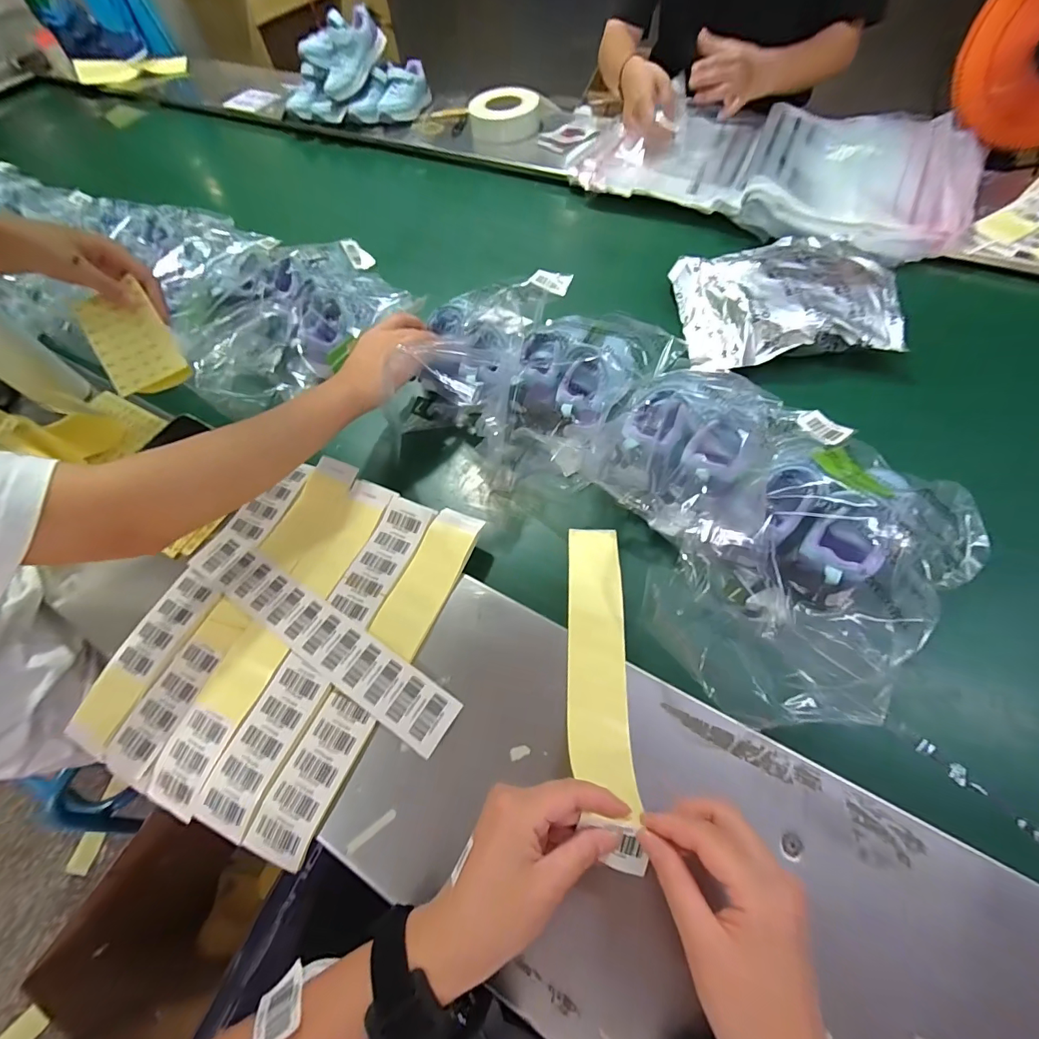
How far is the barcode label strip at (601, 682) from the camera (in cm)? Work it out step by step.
Opposite edges: (582, 530), (612, 868)
Physical span ≈ 29.1 cm
Span in the image = sqrt((612 - 582)^2 + (868 - 530)^2) = 339 px
Focal length ≈ 440 px
Distance from the camera = focal length * physical span / span in the image = 440 * 29.1 / 339 = 37.8 cm
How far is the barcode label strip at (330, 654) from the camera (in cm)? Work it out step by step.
Opposite edges: (209, 544), (445, 733)
Physical span ≈ 28.9 cm
Span in the image = sqrt((445 - 209)^2 + (733 - 544)^2) = 302 px
Distance from the camera = focal length * physical span / span in the image = 440 * 28.9 / 302 = 42.1 cm
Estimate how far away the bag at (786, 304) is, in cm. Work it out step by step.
Opposite edges: (677, 312), (898, 289)
Physical span ≈ 30.4 cm
Span in the image = sqrt((898 - 677)^2 + (312 - 289)^2) = 222 px
Distance from the camera = focal length * physical span / span in the image = 440 * 30.4 / 222 = 60.3 cm
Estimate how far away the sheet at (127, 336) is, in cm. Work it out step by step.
Opposite edges: (95, 296), (151, 394)
Physical span ≈ 12.2 cm
Span in the image = sqrt((151 - 95)^2 + (394 - 296)^2) = 113 px
Distance from the camera = focal length * physical span / span in the image = 440 * 12.2 / 113 = 47.5 cm
